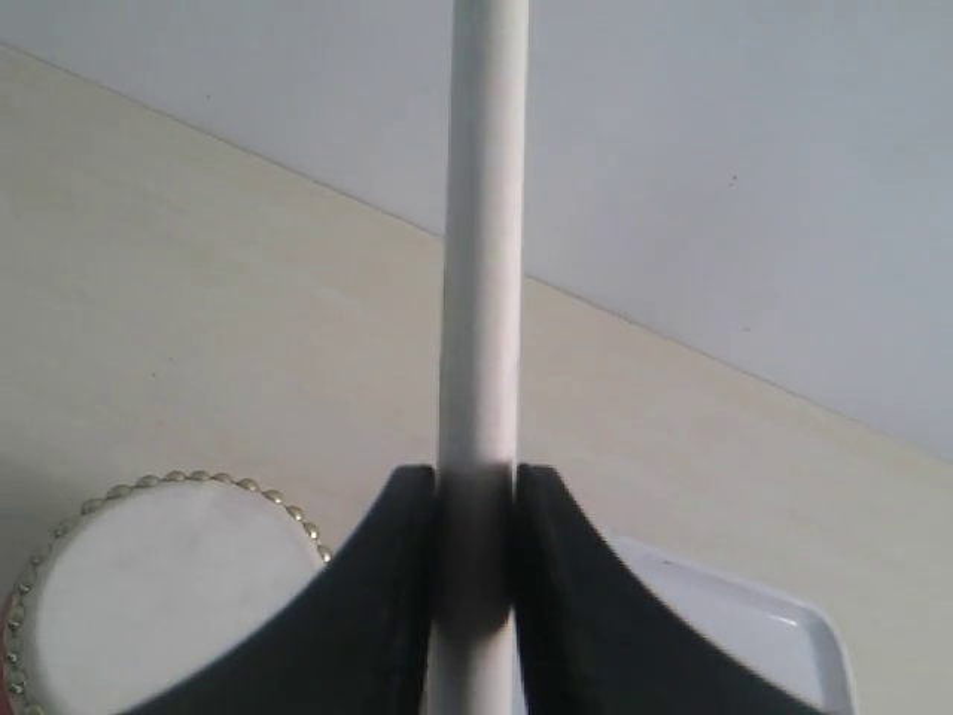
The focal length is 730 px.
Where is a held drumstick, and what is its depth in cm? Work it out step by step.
Pixel: (486, 222)
Endpoints: (442, 356), (519, 358)
Apparent size = √((519 − 442)² + (358 − 356)²) = 77 px
Actual size ≈ 1.2 cm
Depth = focal length × actual size ÷ apparent size = 730 × 1.2 ÷ 77 = 11.4 cm
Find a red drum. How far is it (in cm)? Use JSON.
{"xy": [166, 572], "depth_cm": 29.4}
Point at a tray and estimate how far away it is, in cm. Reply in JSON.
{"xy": [751, 626], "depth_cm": 50.4}
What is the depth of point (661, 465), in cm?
57.9
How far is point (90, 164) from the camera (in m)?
0.584
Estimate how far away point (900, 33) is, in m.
0.457
